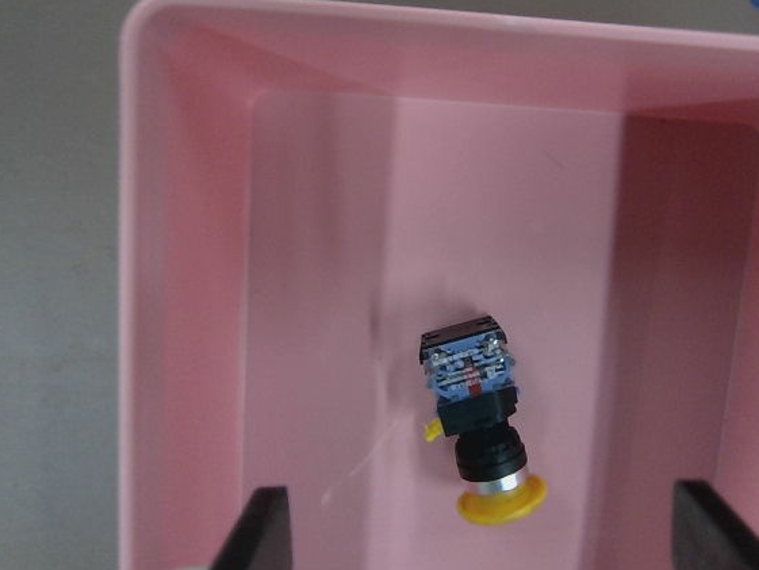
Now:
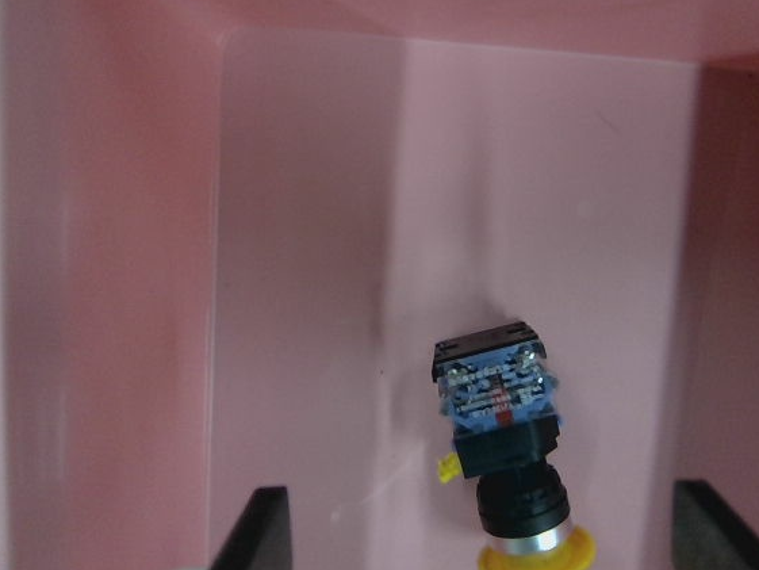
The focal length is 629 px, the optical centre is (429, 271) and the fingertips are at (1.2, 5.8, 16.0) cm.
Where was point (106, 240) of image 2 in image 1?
[184, 264]
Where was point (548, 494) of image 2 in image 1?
[509, 447]
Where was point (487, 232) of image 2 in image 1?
[460, 246]
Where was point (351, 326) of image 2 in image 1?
[354, 323]
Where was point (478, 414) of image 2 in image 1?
[455, 387]
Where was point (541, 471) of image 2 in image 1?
[504, 430]
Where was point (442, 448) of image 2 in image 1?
[428, 414]
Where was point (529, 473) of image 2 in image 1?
[495, 431]
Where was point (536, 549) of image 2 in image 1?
[501, 489]
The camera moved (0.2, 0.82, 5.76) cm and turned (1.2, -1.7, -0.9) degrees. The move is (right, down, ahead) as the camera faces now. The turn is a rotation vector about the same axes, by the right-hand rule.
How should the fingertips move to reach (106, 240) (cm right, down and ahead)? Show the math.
In image 1: (184, 264)
Lens distortion: small
Corrected for the turn = (184, 264) rotated by (-1.2, 1.7, 0.9) degrees = (205, 274)
Parallax in x = 205 − 106 = 99 px
Pixels from centre = 205 − 429 = -224 px
Depth = (focal length × move right − pixels from centre × move ahead) ÷ parallax = (629 × 0.2 − (-224) × 5.76) ÷ 99 = (125.8 − (-1290.24)) ÷ 99 = 1416.04 ÷ 99 = 14.3 cm
Right of the camera = (x − centre x) × depth ÷ focal length = (106 − 429) × 14.3 ÷ 629 = -7.3 cm
Down from the camera = (y − centre y) × depth ÷ focal length = (240 − 271) × 14.3 ÷ 629 = -0.7 cm
From the fingertips = (right, down, depth) − fingertips = (-7.3, -0.7, 14.3) − (1.2, 5.8, 16.0) = (-8.5, -6.5, -1.7) cm
Would closing now pinch that exact spot? no
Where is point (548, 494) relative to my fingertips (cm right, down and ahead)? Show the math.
In image 1: (509, 447)
Lens distortion: small
Corrected for the turn = (509, 447) rotated by (-1.2, 1.7, 0.9) degrees = (526, 463)
Parallax in y = 463 − 494 = -31 px
Pixels from centre = 463 − 271 = 192 px
Depth = (focal length × move down − pixels from centre × move ahead) ÷ parallax = (629 × 0.82 − 192 × 5.76) ÷ (-31) = (515.78 − 1105.92) ÷ (-31) = -590.14 ÷ (-31) = 19.0 cm
Right of the camera = (x − centre x) × depth ÷ focal length = (548 − 429) × 19.0 ÷ 629 = 3.6 cm
Down from the camera = (y − centre y) × depth ÷ focal length = (494 − 271) × 19.0 ÷ 629 = 6.7 cm
From the fingertips = (right, down, depth) − fingertips = (3.6, 6.7, 19.0) − (1.2, 5.8, 16.0) = (2.4, 0.9, 3.0) cm
Would closing now pinch that exact spot? no
